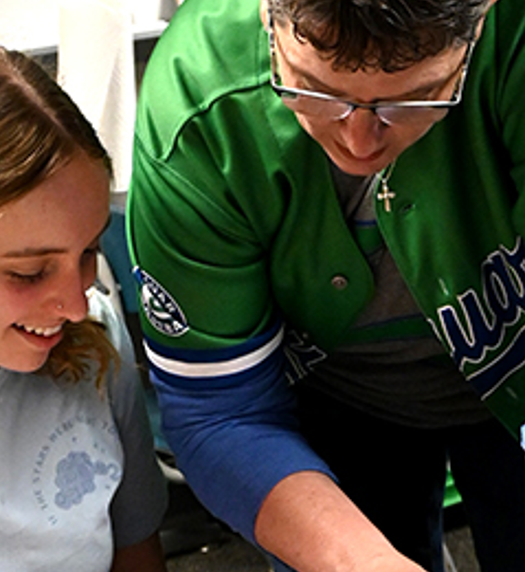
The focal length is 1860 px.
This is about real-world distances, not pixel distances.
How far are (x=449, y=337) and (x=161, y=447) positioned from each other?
5.52 feet

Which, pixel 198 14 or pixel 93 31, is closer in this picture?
pixel 198 14

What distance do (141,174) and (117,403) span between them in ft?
0.75

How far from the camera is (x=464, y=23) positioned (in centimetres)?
126

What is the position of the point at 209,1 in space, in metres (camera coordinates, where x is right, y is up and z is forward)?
(-0.04, 0.23, 1.55)

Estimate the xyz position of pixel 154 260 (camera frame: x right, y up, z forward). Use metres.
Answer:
(-0.09, 0.02, 1.52)

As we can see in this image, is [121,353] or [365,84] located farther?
[121,353]

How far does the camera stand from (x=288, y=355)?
170cm

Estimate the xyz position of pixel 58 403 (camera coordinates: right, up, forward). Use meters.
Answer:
(-0.18, -0.10, 1.59)

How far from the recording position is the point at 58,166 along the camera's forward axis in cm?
151

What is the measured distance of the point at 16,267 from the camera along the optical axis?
1.50 meters

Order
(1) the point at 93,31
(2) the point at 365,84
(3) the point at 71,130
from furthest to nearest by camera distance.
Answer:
(1) the point at 93,31, (3) the point at 71,130, (2) the point at 365,84

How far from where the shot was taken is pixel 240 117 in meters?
1.48

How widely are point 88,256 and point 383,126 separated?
34 centimetres

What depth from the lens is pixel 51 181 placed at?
1504 millimetres

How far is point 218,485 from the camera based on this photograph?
4.98 feet

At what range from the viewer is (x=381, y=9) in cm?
122

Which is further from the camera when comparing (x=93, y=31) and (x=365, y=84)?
(x=93, y=31)

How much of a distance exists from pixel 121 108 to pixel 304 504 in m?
1.63

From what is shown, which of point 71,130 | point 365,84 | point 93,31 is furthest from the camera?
point 93,31

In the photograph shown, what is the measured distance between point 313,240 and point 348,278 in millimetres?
50

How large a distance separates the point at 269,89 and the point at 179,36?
0.37 ft

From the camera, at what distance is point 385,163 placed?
4.44 feet
